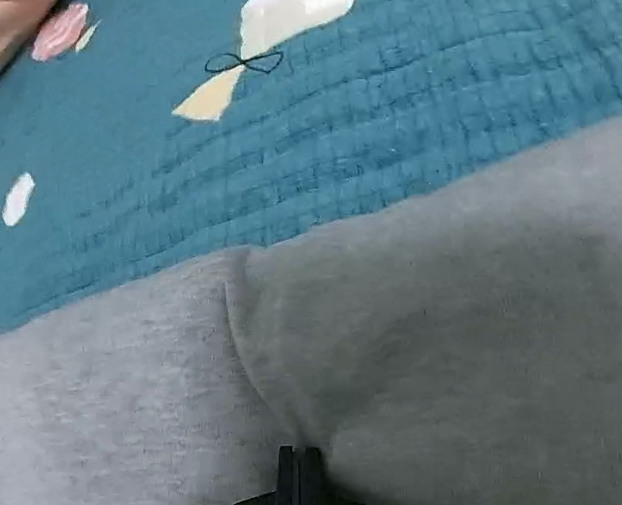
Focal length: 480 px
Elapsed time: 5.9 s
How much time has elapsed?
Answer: The elapsed time is 5.9 s.
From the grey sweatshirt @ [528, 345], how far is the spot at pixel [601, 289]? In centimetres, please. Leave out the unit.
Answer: 1.9
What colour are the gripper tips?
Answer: The gripper tips are black.
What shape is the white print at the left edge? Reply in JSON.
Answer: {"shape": "oval"}
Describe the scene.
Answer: A piece of plain grey fabric lies across the lower part of the view, over a crinkled teal cloth printed with pale shapes. The black tips of a gripper are at the bottom edge, where the grey fabric is creased. Something skin-toned or pinkish is partly visible in the top left corner.
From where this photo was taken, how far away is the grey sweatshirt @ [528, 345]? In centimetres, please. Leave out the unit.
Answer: 8.6
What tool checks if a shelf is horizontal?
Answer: A spirit level
